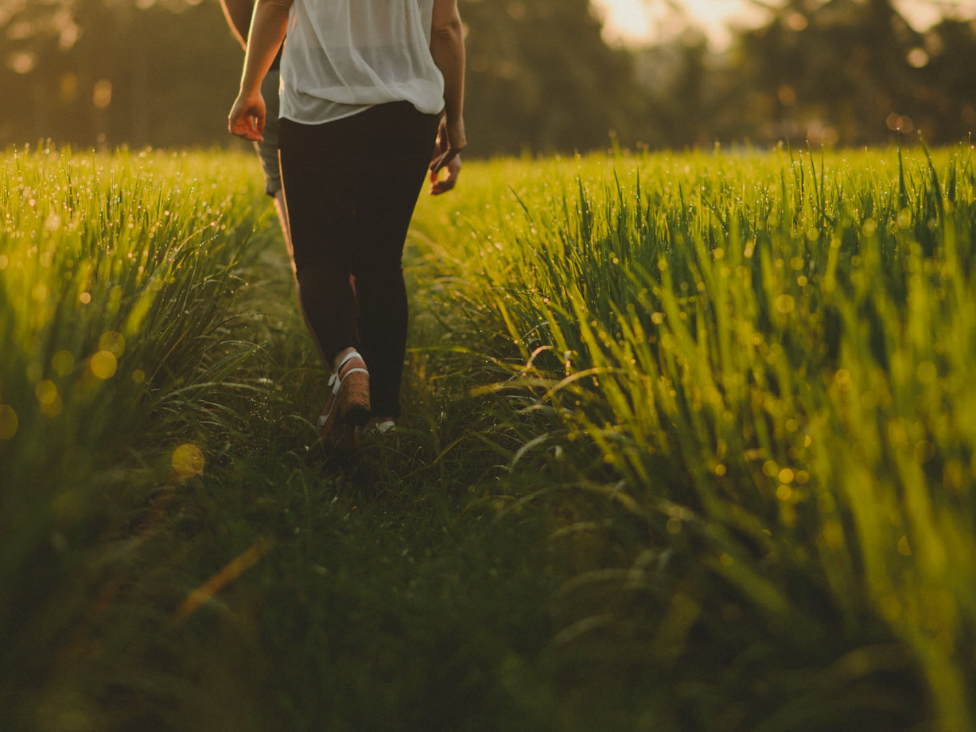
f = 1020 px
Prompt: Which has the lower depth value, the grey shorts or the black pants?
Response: The black pants.

